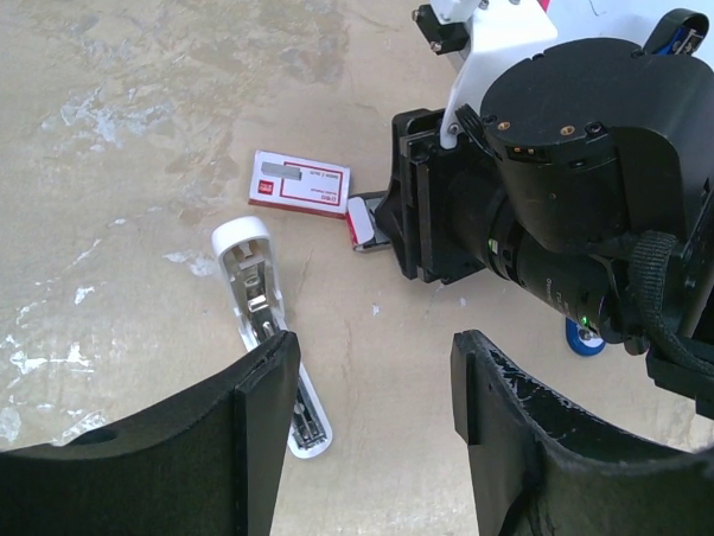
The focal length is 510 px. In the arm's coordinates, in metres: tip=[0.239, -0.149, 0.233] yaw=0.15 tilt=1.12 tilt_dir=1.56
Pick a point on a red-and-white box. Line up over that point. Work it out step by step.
Red-and-white box: at (298, 185)
Where the gripper would land: (296, 373)
Error right in the image ≈ -0.008 m
Error up in the image ≈ 0.130 m
Image right, in the arm's axes = (cos(yaw), sin(yaw)) = (cos(0.15), sin(0.15)) = (0.989, 0.149)
Image up, in the arm's axes = (-sin(yaw), cos(yaw)) = (-0.149, 0.989)
Move = error right * image right + error up * image up = -0.008 * (0.989, 0.149) + 0.130 * (-0.149, 0.989) = (-0.027, 0.127) m
Target = tip + move = (0.239, -0.149) + (-0.027, 0.127) = (0.212, -0.022) m
Distance to move = sqrt((-0.027)^2 + 0.127^2) = 0.130 m
Lined up already (within 0.02 m)? 0.130 >= 0.02, so no
